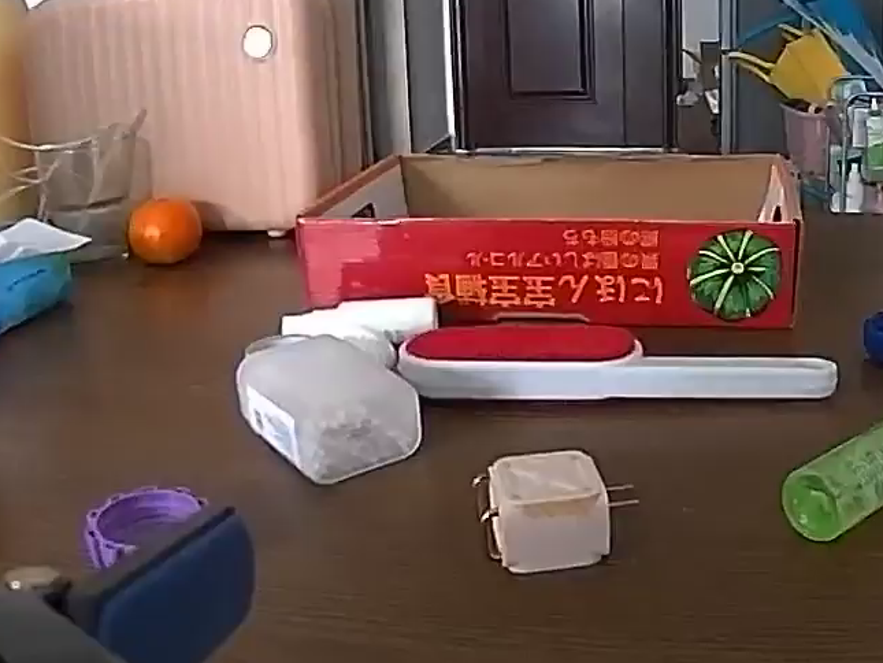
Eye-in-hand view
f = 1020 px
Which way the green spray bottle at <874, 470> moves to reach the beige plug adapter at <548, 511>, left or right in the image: left.
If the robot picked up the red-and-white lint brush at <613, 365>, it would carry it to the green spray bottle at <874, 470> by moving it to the right in the frame.
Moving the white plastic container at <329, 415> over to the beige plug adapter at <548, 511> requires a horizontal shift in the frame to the right.
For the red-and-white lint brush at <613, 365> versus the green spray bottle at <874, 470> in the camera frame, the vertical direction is up.
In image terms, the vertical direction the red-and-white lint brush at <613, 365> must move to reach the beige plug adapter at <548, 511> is down.
